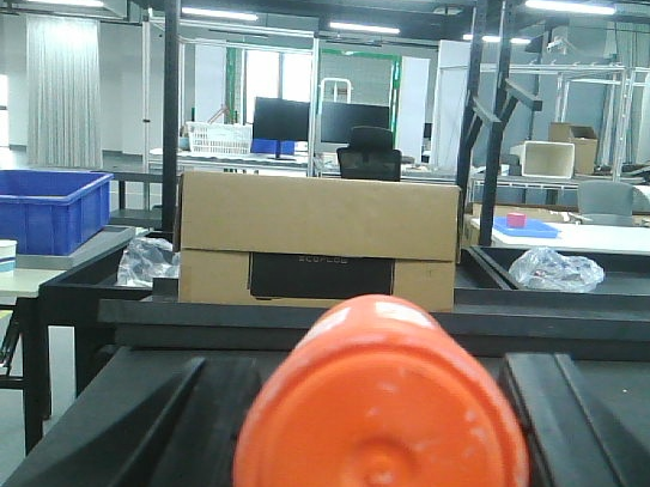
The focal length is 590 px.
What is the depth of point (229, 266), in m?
0.967
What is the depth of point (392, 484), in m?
0.079
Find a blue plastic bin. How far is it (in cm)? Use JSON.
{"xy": [48, 211], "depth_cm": 145.7}
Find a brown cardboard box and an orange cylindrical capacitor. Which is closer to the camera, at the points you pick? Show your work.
Brown cardboard box: at (317, 235), depth ≈ 97.5 cm
Orange cylindrical capacitor: at (381, 438), depth ≈ 8.1 cm
Compare the depths: 8.1 < 97.5
Closer to the camera: orange cylindrical capacitor
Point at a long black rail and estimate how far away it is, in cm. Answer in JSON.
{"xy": [599, 322], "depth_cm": 101.9}
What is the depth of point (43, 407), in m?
1.376
